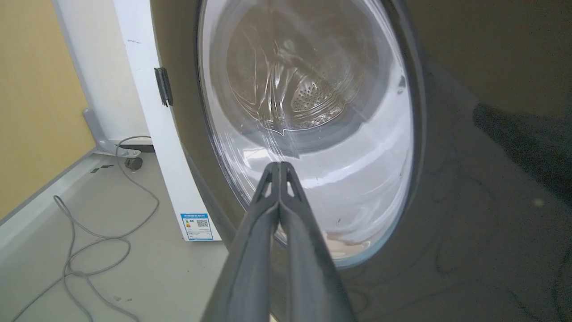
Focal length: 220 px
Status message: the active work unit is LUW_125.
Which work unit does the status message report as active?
The status message reports that the active work unit is LUW_125.
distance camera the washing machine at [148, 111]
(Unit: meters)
Around 0.411m.
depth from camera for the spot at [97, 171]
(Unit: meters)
Around 0.946m.
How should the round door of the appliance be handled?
It should be moved slowly by its rim, without striking the transparent part or forcing the hinge.
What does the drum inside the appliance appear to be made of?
The drum appears to be made of metal.
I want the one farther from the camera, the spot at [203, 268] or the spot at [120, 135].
The spot at [120, 135].
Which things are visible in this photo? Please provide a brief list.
Washing machine, cable, label, yellow panel, gripper
